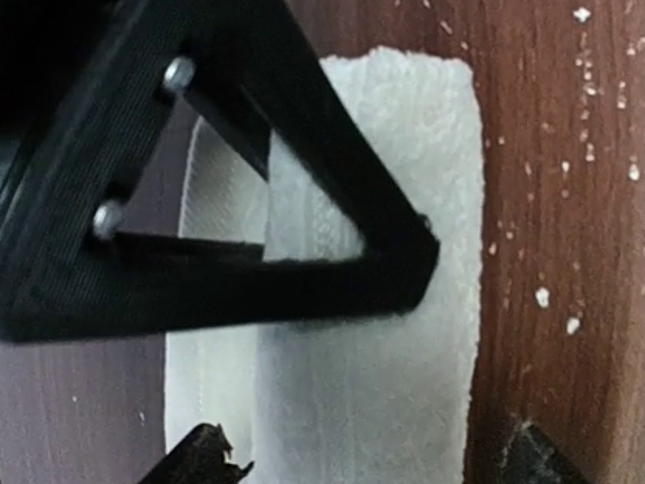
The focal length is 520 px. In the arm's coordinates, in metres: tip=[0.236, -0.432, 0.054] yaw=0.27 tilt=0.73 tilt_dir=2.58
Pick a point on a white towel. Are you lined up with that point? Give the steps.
White towel: pixel (357, 405)
Going straight down, the gripper lands at: (432, 408)
Error right in the image: about -0.017 m
Error up in the image: about 0.001 m
Image right, in the arm's axes = (cos(yaw), sin(yaw)) = (cos(0.27), sin(0.27)) = (0.964, 0.267)
Image up, in the arm's axes = (-sin(yaw), cos(yaw)) = (-0.267, 0.964)
Move = error right * image right + error up * image up = -0.017 * (0.964, 0.267) + 0.001 * (-0.267, 0.964) = (-0.017, -0.004) m
Target = tip + move = (0.236, -0.432) + (-0.017, -0.004) = (0.219, -0.436) m
Distance to move = sqrt((-0.017)^2 + (-0.004)^2) = 0.017 m
Lined up (within 0.02 m)? 0.017 < 0.02, so yes
